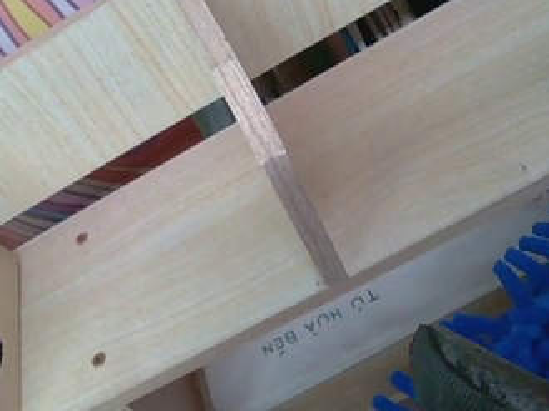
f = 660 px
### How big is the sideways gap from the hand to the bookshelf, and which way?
Seen from the wrist camera, the bookshelf is offset from the fingertips by 13.3 cm right.

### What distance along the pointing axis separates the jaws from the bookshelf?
Depth-wise, along the approach, the bookshelf lies in front of the fingers by 19.0 cm.

